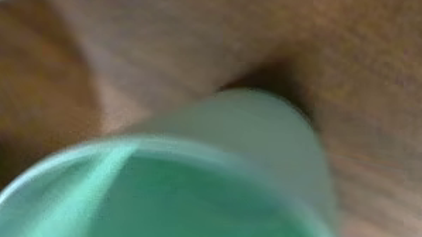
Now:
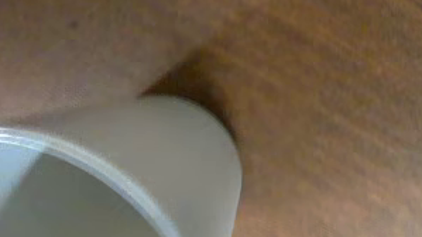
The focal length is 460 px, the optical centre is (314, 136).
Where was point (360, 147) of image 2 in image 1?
out of view
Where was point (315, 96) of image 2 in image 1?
out of view
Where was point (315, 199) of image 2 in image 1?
out of view
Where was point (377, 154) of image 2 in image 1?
out of view
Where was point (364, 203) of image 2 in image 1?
out of view
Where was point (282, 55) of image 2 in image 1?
out of view
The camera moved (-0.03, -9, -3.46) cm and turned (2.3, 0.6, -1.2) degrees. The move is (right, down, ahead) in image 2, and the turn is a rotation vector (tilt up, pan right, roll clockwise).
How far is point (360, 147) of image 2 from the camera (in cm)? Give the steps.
Same point in image 1: out of view, so can't triangulate
Depth by eye ≈ 17.2 cm
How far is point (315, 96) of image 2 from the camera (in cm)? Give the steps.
Same point in image 1: out of view, so can't triangulate
Depth by eye ≈ 16.8 cm
